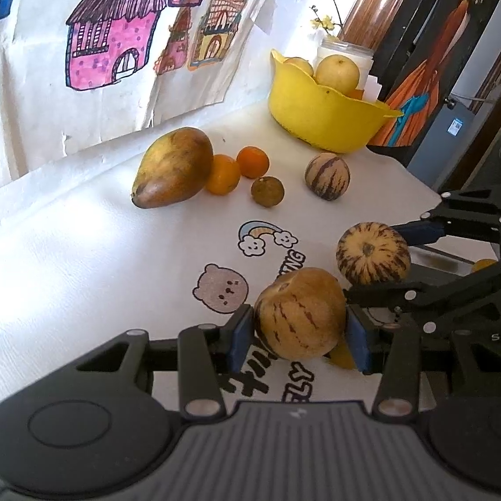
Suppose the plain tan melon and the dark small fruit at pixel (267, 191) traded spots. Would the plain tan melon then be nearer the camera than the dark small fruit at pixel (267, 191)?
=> No.
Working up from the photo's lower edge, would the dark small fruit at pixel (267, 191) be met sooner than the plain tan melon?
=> No.
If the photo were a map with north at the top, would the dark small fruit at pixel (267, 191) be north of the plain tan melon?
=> Yes.
